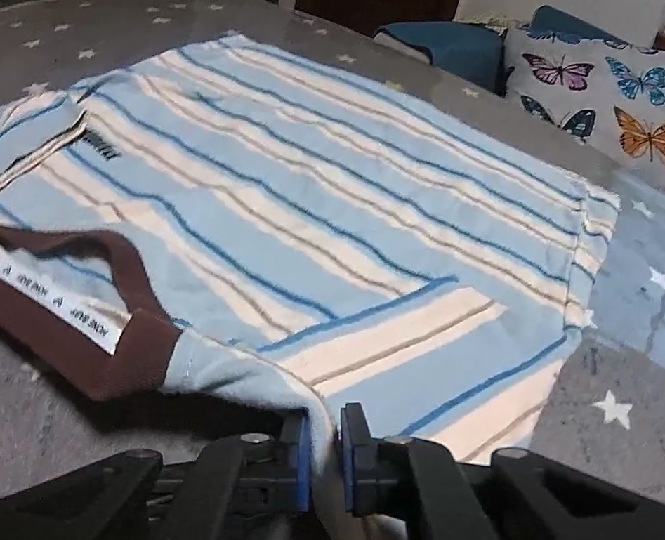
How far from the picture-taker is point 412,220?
12.66 inches

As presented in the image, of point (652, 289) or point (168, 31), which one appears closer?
point (652, 289)

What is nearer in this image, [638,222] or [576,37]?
[638,222]

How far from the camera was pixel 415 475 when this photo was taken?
0.271 feet

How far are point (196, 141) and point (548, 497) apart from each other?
1.069 feet

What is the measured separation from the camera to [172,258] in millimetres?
243

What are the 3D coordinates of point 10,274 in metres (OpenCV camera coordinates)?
(-0.133, 0.001, 0.186)

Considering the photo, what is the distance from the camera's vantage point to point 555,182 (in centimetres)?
40.9

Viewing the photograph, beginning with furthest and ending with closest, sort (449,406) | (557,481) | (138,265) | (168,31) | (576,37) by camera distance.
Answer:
(576,37) → (168,31) → (138,265) → (449,406) → (557,481)

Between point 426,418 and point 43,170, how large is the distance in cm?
25.6

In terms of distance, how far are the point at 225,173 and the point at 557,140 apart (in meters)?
0.38

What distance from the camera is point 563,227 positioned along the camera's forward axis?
1.145ft

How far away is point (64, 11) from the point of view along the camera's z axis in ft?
1.92

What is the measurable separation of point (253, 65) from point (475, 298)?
1.098ft

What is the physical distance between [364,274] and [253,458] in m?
0.18

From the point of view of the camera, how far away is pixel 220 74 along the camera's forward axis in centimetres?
44.0

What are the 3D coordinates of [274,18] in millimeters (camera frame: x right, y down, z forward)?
(-78, -350, 665)

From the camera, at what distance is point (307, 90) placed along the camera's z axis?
1.489 ft

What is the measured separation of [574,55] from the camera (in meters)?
1.39

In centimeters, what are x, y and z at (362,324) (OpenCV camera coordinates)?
(1.3, 2.4, 23.2)

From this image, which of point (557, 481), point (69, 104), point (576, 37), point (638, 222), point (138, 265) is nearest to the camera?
point (557, 481)

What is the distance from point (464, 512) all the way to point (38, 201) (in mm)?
272

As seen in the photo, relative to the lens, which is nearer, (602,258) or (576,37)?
(602,258)
